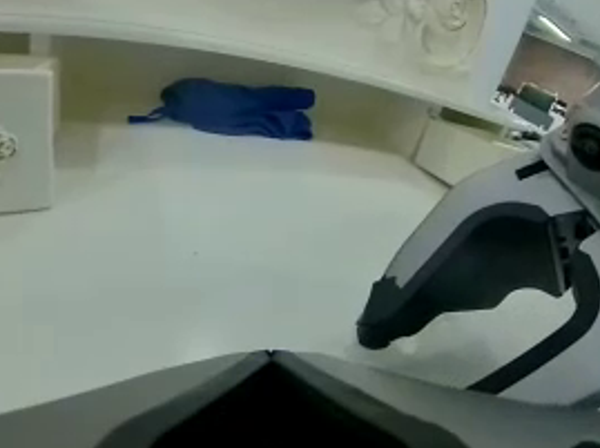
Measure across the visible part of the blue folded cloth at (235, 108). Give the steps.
Actual size ≈ 15.6 cm
Opposite edges: (160, 102), (309, 115)
Apparent size = √((309 − 160)² + (115 − 102)²) = 150 px
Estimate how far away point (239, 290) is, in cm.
16.1
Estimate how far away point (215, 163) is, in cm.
26.4
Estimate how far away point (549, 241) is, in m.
0.112
